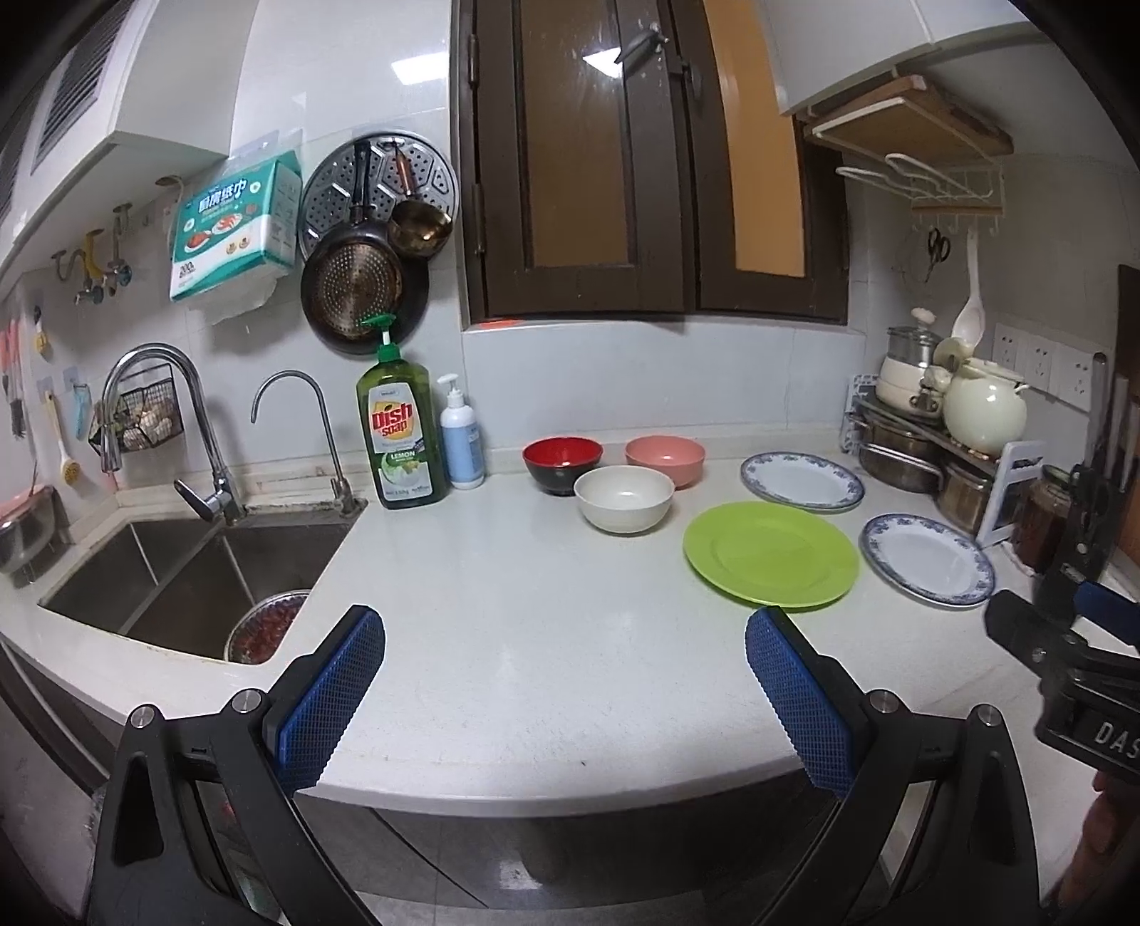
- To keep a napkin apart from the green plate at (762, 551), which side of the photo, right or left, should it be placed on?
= left
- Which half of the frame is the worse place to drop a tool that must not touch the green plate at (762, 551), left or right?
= right
